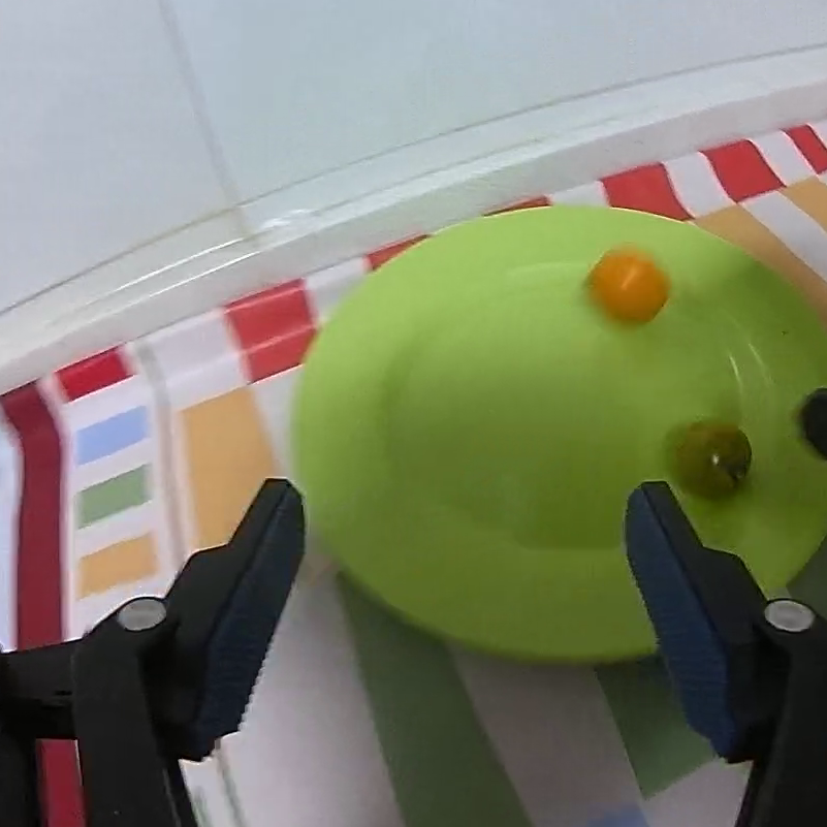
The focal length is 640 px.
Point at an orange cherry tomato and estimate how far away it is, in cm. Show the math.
Pixel: (629, 286)
Endpoints: (600, 258), (657, 315)
Size in the image = √((657 - 600)² + (315 - 258)²) = 81 px
Physical size ≈ 3.5 cm
Depth = focal length · physical size / size in the image = 640 · 3.5 / 81 = 27.7 cm
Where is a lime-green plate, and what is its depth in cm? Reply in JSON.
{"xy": [472, 529], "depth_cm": 21.0}
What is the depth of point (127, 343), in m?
0.277
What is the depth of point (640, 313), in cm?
26.2
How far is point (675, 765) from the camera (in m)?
0.148
